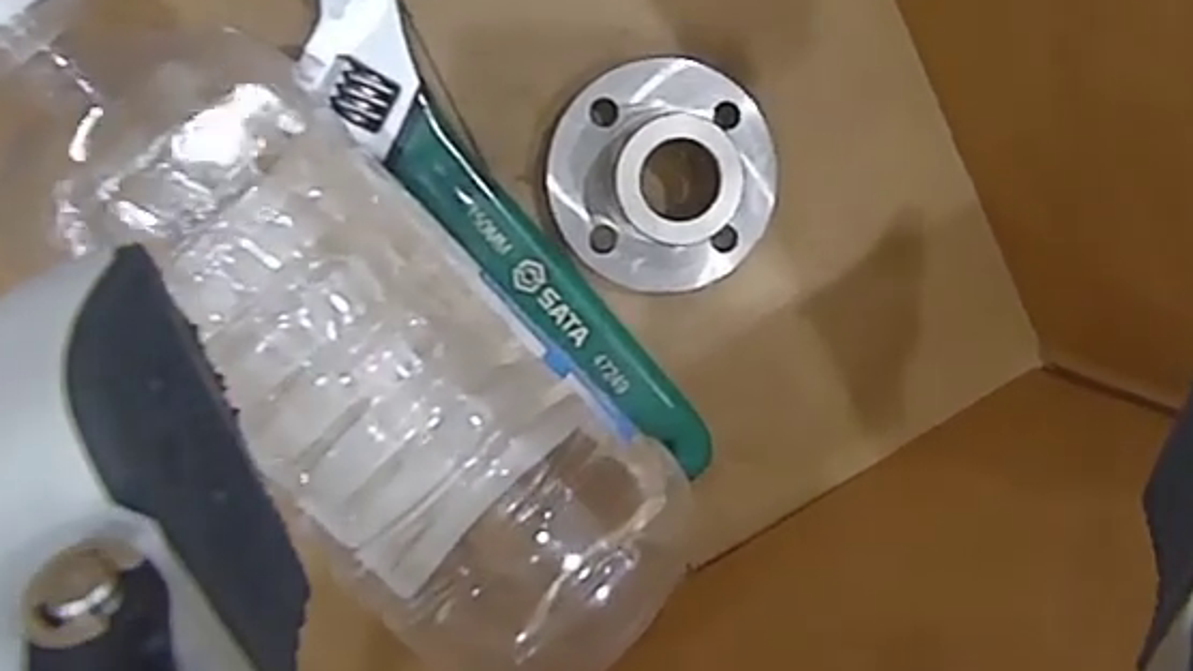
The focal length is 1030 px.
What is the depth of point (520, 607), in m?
0.205
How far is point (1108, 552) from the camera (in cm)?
21.6
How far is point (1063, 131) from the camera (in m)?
0.228
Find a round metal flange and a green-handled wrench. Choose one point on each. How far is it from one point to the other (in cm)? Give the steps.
Round metal flange: pixel (666, 151), depth: about 25.2 cm
Green-handled wrench: pixel (361, 56), depth: about 22.7 cm
Difference in the image plane: about 7.0 cm
Depth difference = 25.2 - 22.7 = 2.5 cm
Straight-line distance = sqrt(difference in the image plane^2 + depth difference^2) = sqrt(7.0^2 + 2.5^2) = 7.4 cm
